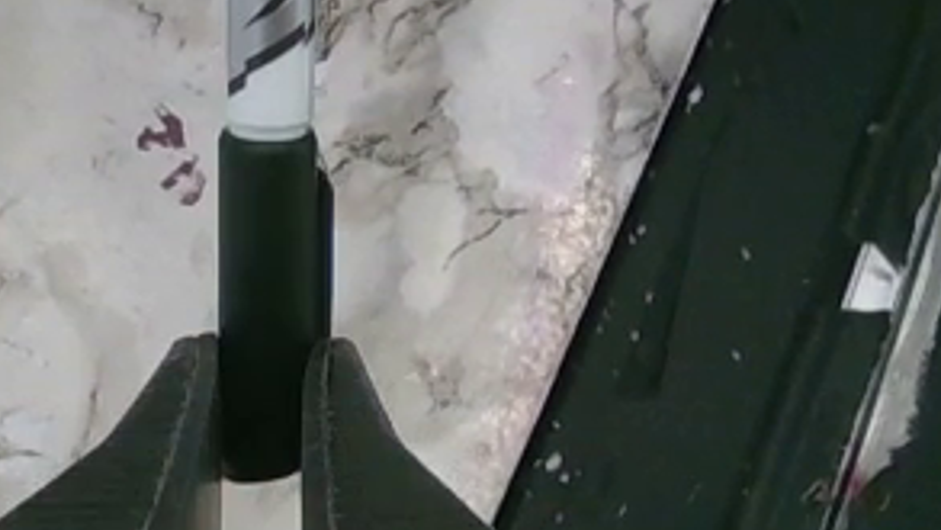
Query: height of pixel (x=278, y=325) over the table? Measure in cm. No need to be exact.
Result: 10
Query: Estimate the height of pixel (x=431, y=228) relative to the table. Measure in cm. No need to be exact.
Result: 0
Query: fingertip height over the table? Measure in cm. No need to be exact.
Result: 10
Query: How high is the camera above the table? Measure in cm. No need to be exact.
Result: 24
